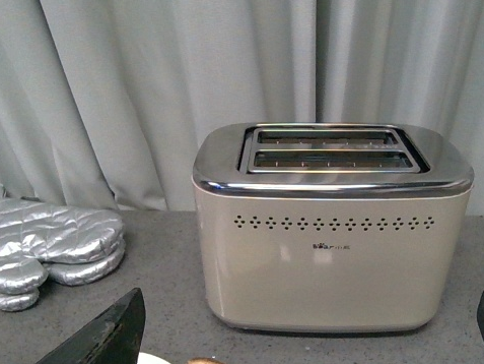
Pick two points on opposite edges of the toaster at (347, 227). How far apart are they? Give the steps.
Physical size ≈ 23.0 cm
Endpoints: (199, 227), (460, 227)
Size in the image = 460 − 199 = 261 px
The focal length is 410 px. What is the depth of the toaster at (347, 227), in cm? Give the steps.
Depth = focal length × physical size / size in the image = 410 × 23.0 / 261 = 36.1 cm
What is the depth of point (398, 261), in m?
0.359
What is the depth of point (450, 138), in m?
0.637
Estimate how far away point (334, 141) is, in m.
0.420
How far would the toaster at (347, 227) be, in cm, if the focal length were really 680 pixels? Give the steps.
Depth = focal length × physical size / size in the image = 680 × 23.0 / 261 = 59.9 cm
